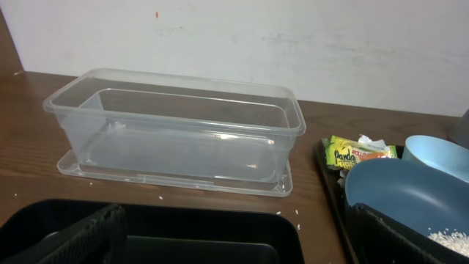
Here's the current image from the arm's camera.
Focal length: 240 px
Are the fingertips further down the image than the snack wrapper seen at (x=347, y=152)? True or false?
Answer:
true
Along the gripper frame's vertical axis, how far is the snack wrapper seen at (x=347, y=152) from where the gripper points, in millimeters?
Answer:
down by 108mm
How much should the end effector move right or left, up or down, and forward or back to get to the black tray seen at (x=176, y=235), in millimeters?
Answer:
left by 63mm, down by 139mm and forward by 110mm
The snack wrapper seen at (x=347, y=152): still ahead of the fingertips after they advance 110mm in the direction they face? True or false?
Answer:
true
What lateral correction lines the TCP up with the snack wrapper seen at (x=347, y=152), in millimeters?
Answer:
right by 165mm
